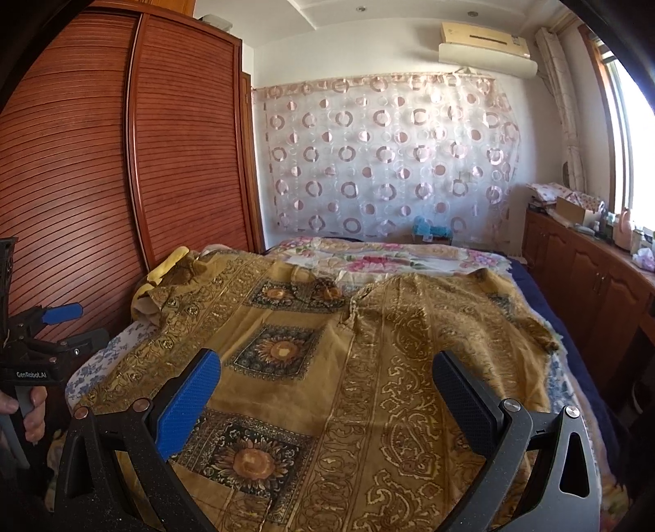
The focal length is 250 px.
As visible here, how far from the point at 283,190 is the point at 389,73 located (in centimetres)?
142.5

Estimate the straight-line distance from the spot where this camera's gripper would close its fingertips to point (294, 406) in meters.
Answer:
0.13

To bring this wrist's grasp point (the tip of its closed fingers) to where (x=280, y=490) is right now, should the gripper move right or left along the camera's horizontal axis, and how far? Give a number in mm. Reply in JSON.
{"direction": "left", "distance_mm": 38}

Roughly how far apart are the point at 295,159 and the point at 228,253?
6.080 feet

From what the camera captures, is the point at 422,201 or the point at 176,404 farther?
the point at 422,201

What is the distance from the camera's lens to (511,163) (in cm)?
144.9

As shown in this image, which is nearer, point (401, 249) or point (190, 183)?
point (190, 183)

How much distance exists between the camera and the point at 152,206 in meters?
0.77

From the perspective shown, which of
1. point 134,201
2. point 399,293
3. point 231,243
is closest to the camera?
point 399,293

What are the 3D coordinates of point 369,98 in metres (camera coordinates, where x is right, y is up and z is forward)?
(0.336, 1.446, 1.632)

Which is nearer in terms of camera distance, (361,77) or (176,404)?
(176,404)

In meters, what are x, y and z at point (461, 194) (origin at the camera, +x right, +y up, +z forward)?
(1.058, 0.665, 1.720)

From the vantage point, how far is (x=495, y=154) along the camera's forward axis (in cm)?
147.0

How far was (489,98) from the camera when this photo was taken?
4.238 ft

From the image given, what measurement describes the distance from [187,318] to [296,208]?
199.5 centimetres

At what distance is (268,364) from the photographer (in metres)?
0.28

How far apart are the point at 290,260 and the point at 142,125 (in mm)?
945

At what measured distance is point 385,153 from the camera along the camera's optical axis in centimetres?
180.0

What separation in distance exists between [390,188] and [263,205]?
1.20 m

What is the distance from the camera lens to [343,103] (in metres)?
1.71

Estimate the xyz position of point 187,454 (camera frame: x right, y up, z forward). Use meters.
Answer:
(-0.128, -0.161, 0.162)

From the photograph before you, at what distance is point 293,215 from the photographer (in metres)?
2.26

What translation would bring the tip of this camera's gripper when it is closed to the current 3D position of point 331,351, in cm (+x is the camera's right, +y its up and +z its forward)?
(0.4, -5.0, 16.2)

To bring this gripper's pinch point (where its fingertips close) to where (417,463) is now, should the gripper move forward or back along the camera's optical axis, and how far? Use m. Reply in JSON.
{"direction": "forward", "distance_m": 0.027}

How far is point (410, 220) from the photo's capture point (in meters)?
1.95

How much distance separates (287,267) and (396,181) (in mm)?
1667

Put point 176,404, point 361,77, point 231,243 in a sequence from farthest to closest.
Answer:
point 361,77
point 231,243
point 176,404
